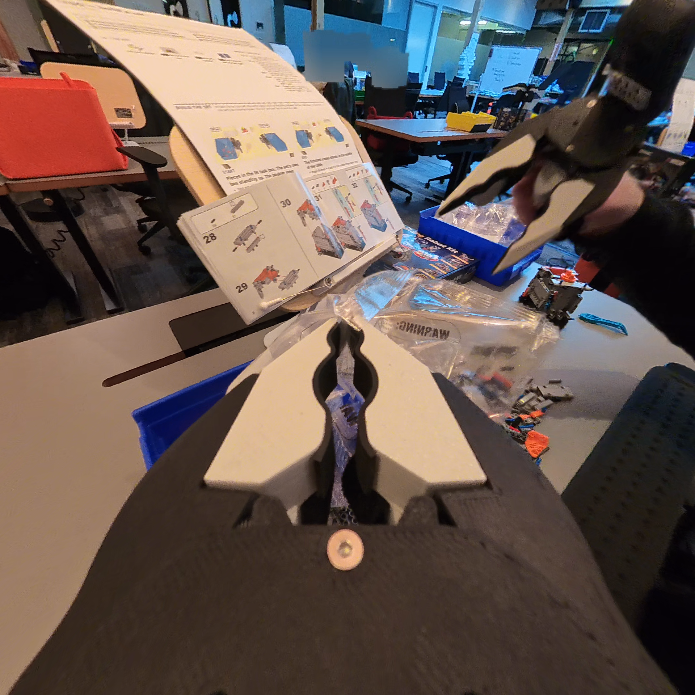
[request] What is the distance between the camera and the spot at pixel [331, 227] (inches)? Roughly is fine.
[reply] 16 inches
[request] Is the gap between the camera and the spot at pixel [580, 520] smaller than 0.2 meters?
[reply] no
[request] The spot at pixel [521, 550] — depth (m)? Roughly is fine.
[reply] 0.05 meters
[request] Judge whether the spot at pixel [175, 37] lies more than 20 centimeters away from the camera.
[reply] yes
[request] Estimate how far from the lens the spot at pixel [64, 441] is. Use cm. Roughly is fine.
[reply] 38 centimeters
